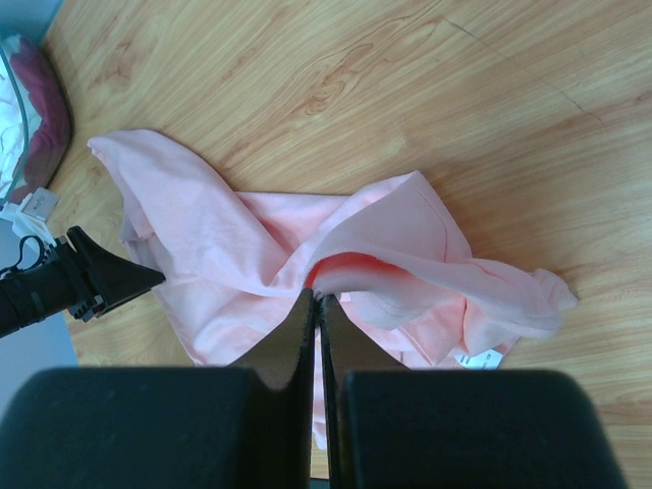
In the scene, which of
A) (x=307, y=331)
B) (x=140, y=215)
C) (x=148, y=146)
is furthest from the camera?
(x=140, y=215)

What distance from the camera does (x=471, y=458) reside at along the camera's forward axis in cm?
3.0

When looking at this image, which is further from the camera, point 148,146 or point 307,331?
point 148,146

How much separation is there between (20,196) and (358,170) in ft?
2.075

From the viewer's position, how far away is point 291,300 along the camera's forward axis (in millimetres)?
394

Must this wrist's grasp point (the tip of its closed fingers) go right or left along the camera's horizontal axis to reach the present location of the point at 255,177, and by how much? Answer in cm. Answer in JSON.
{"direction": "left", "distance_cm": 6.7}

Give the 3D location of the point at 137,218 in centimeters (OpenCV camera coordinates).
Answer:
(-24.2, -3.2, 51.5)

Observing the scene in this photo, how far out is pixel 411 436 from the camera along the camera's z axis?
0.031 metres

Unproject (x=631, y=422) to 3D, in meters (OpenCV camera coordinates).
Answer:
(0.203, 0.118, 0.255)

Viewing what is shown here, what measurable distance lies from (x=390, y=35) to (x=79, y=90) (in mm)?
504

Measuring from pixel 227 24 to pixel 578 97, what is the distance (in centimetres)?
32.5

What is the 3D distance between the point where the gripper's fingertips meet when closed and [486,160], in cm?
19.2

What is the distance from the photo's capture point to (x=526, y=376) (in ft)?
0.110

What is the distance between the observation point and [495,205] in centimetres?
28.0

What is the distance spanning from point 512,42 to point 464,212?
0.385 ft

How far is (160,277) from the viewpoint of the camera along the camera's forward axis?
49.7 centimetres

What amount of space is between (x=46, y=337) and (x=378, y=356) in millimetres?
889

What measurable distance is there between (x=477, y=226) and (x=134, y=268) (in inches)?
15.42

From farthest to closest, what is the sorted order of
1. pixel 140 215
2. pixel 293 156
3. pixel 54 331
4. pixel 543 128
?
pixel 54 331
pixel 140 215
pixel 293 156
pixel 543 128

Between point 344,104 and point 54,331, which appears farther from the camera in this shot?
point 54,331

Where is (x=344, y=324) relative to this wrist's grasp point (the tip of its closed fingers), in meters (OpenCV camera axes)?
(0.007, 0.001, -0.047)

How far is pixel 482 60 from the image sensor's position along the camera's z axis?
0.884ft

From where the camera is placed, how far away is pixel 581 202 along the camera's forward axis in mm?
250

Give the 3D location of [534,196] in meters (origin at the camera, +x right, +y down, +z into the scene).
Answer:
(0.144, -0.032, 0.265)

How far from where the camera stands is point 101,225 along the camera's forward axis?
611mm

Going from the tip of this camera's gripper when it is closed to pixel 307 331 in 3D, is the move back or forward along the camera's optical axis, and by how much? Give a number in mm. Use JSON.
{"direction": "back", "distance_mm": 51}
